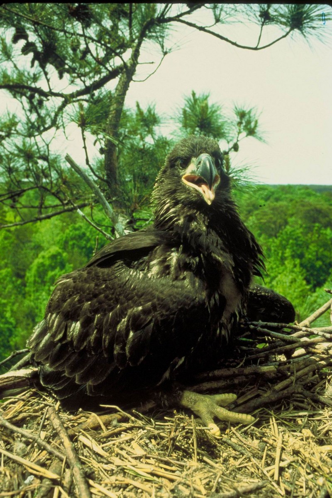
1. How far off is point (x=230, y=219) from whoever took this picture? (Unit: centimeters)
Approximately 72.0 cm.
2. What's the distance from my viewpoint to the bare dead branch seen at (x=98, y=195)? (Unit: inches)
Approximately 40.8 in.
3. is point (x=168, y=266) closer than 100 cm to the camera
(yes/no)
Yes.
